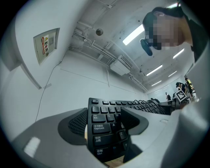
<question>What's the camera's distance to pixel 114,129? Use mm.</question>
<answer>63</answer>
